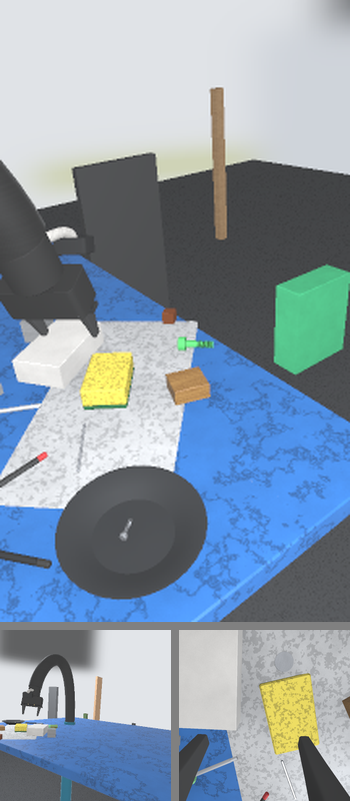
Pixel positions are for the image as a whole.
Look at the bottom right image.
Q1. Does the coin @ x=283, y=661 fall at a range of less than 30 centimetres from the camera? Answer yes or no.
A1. yes

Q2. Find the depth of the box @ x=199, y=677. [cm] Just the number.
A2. 14.1

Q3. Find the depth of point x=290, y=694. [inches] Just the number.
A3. 6.2

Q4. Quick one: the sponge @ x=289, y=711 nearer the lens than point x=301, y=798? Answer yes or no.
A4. yes

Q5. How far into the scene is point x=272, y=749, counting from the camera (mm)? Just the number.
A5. 211

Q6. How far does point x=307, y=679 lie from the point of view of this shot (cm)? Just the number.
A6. 15.4

